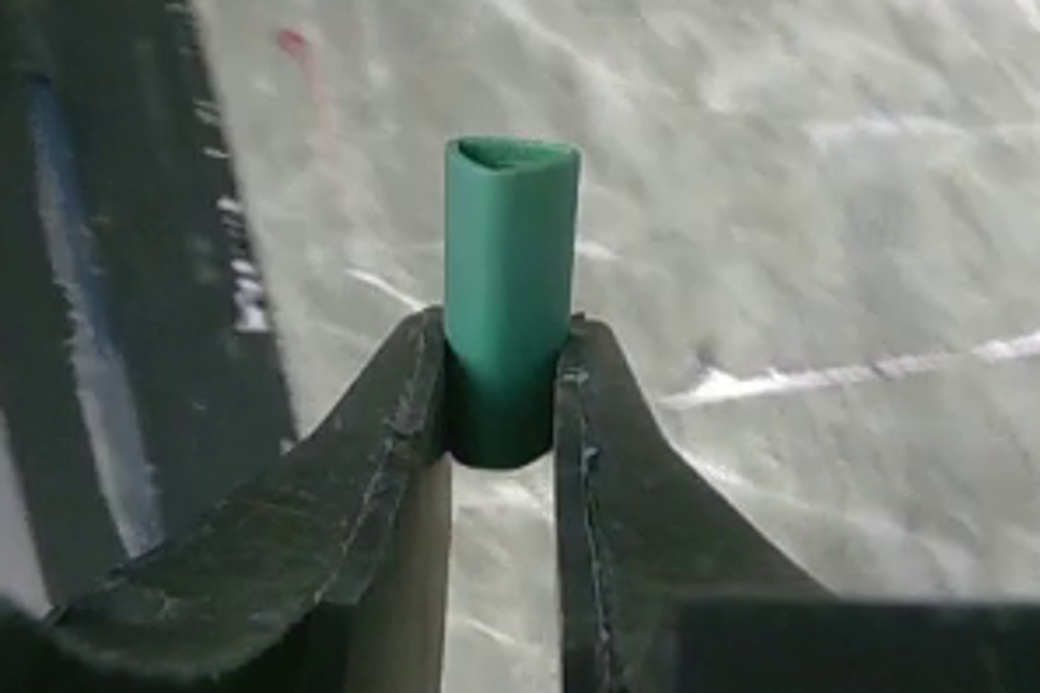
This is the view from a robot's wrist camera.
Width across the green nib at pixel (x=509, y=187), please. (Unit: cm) 1.2 cm
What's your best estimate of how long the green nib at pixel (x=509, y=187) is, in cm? 3.3 cm
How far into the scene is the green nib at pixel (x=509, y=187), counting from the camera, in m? 0.126 m
